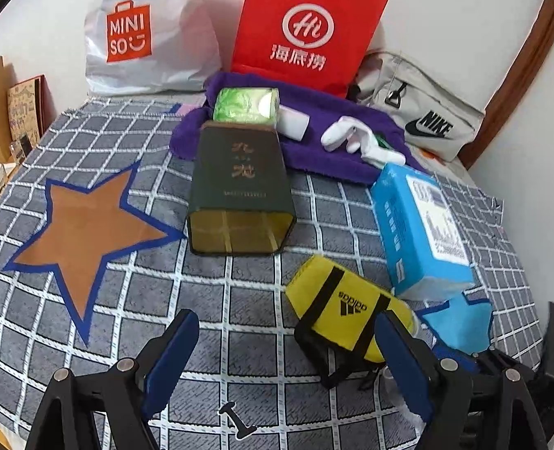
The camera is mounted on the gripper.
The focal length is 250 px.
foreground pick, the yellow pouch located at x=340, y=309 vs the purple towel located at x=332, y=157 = The yellow pouch
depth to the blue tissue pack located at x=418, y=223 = 225 millimeters
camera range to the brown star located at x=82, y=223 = 193 millimeters
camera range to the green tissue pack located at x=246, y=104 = 278 millimeters
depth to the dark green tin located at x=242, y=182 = 186 millimeters
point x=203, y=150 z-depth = 204 millimeters
